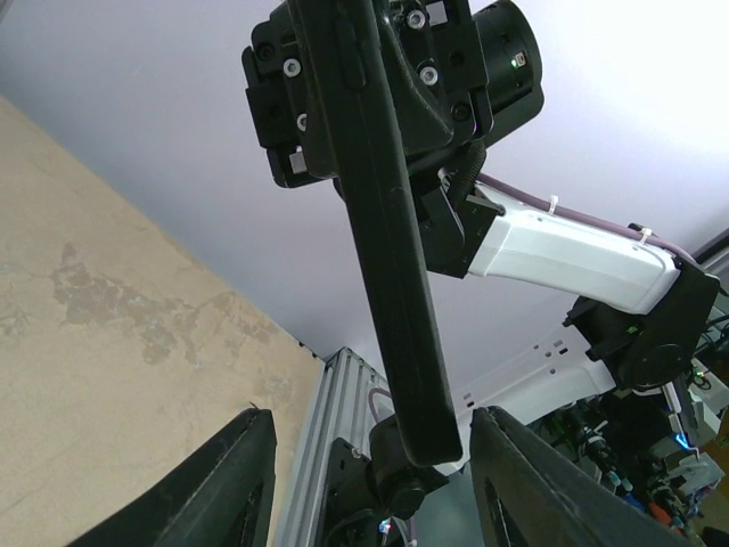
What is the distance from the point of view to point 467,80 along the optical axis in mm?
189

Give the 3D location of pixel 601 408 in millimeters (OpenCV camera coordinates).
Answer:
(828, 469, 1550)

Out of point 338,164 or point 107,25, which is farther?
point 107,25

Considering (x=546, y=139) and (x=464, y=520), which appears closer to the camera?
(x=546, y=139)

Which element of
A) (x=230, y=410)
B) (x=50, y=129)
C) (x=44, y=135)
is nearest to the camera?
(x=230, y=410)

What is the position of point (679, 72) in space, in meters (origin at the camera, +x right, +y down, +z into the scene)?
(0.431, -0.278, 0.605)

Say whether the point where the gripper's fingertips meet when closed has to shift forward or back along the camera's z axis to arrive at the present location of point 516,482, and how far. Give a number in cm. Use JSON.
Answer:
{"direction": "back", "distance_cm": 2.3}

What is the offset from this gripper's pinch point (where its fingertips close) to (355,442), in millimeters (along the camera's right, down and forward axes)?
(-16, 209, 548)

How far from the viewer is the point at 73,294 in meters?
0.461

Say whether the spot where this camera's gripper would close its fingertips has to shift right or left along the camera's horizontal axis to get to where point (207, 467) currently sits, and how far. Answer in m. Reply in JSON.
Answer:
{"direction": "left", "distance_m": 0.025}

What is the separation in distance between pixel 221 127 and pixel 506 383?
0.533 meters

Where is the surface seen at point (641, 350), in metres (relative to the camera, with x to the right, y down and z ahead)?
(0.239, 0.065, 0.382)

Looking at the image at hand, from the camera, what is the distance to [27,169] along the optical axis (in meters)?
0.537

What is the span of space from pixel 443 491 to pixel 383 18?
0.756m

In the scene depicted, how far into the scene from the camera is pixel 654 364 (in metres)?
0.390

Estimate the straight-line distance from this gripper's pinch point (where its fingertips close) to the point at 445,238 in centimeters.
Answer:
20.9

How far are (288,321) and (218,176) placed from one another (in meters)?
0.271

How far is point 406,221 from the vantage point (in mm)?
81

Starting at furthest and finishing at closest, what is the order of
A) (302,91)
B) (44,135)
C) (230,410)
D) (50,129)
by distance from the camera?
1. (50,129)
2. (44,135)
3. (230,410)
4. (302,91)

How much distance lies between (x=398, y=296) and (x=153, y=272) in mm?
570

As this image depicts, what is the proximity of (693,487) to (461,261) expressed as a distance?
2.508 metres

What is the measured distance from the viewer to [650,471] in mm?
1857

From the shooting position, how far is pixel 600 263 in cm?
34.8

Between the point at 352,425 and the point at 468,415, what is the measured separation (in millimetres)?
270

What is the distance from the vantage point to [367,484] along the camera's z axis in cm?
49.4

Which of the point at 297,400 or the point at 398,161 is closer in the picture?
the point at 398,161

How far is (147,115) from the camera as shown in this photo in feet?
2.171
